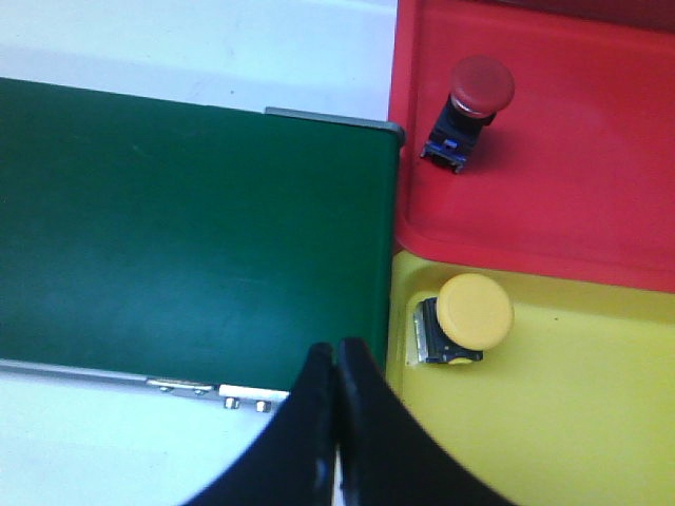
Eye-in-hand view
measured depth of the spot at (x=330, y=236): 27.3cm
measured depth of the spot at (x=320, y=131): 29.3cm
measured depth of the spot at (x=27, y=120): 27.8cm
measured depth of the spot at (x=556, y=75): 41.0cm
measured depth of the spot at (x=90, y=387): 30.1cm
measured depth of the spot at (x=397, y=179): 29.4cm
